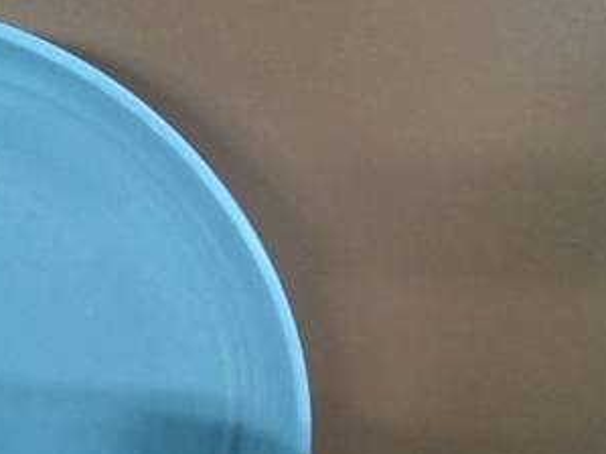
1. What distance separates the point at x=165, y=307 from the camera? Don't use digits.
Eight inches.
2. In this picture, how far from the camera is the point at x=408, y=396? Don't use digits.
Eight inches.
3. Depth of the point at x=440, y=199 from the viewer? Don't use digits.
Eight inches.
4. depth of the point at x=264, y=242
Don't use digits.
Eight inches.
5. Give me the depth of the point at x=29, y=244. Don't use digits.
Eight inches.
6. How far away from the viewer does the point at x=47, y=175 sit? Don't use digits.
Seven inches.
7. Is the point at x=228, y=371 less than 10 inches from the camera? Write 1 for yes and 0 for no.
1
